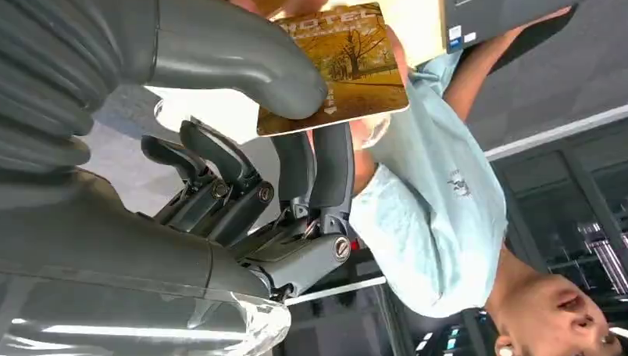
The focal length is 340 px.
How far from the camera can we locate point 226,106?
567mm

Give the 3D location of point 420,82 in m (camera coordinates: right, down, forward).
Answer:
(0.189, -0.169, 0.593)

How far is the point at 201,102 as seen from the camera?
541mm

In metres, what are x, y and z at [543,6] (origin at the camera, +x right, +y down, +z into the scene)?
(0.347, -0.259, 0.501)

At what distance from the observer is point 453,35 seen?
1.706 ft

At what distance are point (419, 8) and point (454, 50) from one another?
129 millimetres

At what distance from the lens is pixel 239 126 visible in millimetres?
629

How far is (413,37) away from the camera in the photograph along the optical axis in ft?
1.716

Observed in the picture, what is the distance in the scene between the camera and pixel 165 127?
1.692 m

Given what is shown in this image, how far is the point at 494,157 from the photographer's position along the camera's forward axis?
3429 millimetres

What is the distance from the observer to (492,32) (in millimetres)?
533
